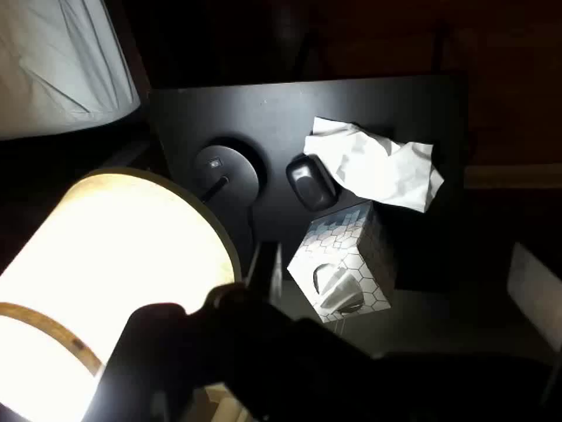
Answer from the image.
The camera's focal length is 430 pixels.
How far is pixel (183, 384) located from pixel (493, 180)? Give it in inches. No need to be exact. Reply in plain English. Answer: Measured in 3D, the distance from pixel (183, 384) to pixel (493, 180) is 49 in.
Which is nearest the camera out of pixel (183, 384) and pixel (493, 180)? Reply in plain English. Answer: Of pixel (183, 384) and pixel (493, 180), the camera is closer to pixel (183, 384).
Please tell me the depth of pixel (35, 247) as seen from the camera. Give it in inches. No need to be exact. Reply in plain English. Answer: The depth of pixel (35, 247) is 16 in.
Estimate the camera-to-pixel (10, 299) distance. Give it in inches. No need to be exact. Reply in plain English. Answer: Looking through the camera, pixel (10, 299) is about 14 in away.
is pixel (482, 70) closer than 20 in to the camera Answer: no
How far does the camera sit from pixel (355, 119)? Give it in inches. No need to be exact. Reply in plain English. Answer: The distance between the lens and pixel (355, 119) is 24 in.
